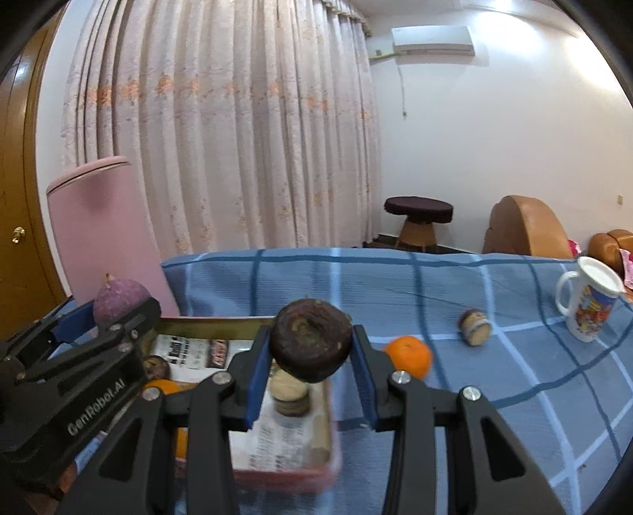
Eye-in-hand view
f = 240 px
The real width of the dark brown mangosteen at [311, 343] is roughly 4 cm.
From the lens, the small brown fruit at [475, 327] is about 21 cm away.
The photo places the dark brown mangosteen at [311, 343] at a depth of 11 cm.
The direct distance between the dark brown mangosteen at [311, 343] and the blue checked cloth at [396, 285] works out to 21 cm.
